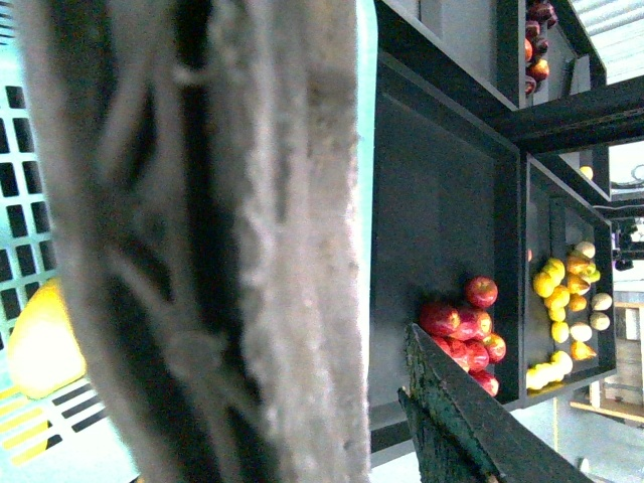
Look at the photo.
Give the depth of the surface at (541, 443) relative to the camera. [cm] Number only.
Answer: 6.4
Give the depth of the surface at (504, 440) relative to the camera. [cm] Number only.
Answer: 6.5
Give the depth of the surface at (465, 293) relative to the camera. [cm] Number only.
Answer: 93.0
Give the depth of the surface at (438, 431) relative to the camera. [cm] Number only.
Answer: 7.7
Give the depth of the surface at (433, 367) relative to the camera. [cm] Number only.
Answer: 8.2
